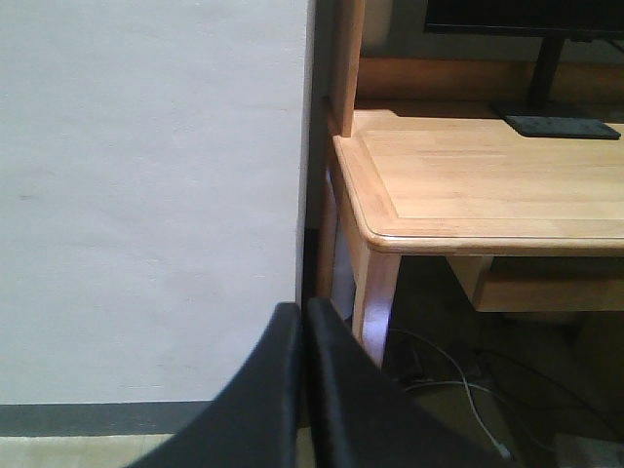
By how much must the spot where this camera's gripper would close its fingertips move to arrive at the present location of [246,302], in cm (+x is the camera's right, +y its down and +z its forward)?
(-10.8, 14.2, 81.5)

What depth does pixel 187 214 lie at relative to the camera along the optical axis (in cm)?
83.1

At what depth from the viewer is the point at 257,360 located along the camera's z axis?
89 mm

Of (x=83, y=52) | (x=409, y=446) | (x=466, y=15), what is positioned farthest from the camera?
(x=466, y=15)

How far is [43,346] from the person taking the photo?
96.2 cm

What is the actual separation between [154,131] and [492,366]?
111.7 centimetres

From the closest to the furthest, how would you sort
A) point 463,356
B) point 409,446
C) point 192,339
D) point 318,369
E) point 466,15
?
point 409,446 → point 318,369 → point 466,15 → point 192,339 → point 463,356

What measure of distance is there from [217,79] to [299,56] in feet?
0.413

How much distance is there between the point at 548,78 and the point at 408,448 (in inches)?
39.37

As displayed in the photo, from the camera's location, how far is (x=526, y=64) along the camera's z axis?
965mm

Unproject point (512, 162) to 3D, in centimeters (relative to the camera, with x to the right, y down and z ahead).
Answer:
(31.2, -7.7, 72.0)

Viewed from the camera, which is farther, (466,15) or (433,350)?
(433,350)

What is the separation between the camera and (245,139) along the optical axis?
768 mm

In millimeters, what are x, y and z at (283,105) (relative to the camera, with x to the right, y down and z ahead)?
(-29, -167, 742)

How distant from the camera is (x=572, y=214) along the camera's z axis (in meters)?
0.593

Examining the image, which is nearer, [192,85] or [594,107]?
[192,85]

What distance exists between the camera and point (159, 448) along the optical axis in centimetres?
6.2

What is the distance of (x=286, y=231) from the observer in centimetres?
85.9

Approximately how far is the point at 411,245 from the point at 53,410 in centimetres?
92.7

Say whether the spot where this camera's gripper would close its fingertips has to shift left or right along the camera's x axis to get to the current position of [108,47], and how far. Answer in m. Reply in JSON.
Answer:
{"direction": "left", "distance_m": 0.273}

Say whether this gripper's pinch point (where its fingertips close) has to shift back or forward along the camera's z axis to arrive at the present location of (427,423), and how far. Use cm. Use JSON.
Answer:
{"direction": "back", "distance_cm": 5.2}

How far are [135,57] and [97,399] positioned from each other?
2.437 feet

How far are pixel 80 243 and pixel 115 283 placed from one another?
0.327ft

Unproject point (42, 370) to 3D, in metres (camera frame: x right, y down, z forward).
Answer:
(-0.529, 0.319, 0.993)

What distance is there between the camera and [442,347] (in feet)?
4.613

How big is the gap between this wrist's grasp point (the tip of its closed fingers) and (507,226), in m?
0.500

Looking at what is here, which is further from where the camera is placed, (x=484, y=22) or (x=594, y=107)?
(x=594, y=107)
